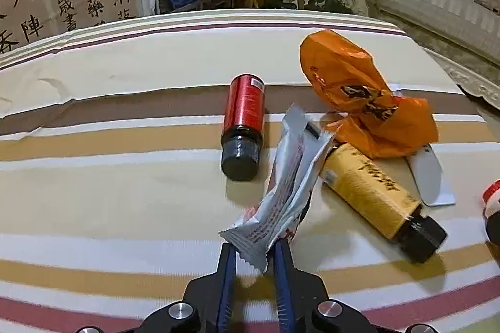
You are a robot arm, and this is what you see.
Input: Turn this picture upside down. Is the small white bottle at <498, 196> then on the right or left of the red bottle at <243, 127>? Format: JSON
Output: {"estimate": "left"}
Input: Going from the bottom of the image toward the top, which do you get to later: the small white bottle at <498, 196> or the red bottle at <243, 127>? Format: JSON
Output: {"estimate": "the red bottle"}
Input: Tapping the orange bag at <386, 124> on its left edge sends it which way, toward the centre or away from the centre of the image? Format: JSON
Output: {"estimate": "away from the centre"}
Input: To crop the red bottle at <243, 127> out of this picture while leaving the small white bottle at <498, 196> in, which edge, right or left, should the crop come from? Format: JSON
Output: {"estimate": "left"}
